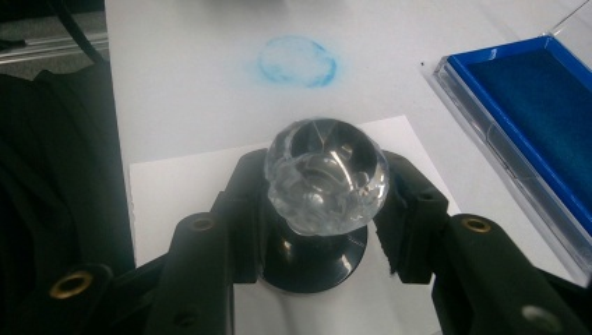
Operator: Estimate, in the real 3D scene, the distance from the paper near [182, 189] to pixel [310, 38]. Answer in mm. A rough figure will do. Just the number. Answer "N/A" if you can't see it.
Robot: 129
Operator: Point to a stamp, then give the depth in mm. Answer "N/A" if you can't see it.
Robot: [324, 179], 80 mm
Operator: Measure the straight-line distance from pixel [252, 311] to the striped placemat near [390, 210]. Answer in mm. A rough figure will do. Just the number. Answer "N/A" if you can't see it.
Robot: N/A
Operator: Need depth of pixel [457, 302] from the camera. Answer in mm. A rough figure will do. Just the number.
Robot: 63
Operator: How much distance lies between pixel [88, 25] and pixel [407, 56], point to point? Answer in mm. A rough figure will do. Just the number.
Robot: 1321
